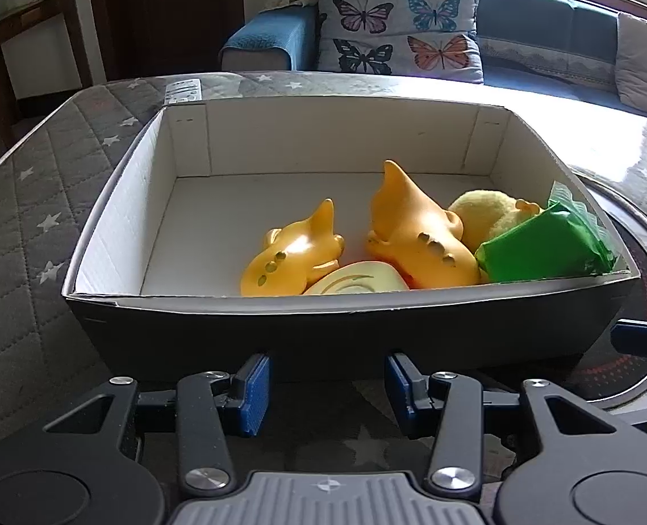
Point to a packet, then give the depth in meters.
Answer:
(544, 248), 0.187 meters

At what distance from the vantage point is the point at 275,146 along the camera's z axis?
31.5 centimetres

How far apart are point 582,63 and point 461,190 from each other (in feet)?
5.71

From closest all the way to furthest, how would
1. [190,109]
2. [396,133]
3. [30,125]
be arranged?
[190,109]
[396,133]
[30,125]

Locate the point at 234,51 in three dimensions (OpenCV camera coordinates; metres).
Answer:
(-0.263, -0.619, 1.112)

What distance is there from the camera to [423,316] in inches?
6.49

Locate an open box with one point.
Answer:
(118, 220)

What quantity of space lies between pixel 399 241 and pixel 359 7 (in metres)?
1.46

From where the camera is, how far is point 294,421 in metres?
0.20

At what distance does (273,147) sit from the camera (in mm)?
316

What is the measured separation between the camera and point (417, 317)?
0.17 metres

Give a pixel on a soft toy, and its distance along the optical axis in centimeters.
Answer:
(490, 211), 23.6 centimeters

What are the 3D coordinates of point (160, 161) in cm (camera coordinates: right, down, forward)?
(-11.8, -7.2, 28.3)

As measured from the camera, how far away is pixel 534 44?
147.6 centimetres

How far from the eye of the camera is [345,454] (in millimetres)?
184

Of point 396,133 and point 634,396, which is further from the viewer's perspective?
point 396,133

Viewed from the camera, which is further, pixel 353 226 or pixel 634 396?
pixel 353 226

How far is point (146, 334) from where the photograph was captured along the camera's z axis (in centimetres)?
16.9

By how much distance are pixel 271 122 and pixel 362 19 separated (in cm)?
132.8

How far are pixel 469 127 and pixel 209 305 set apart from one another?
0.25 m
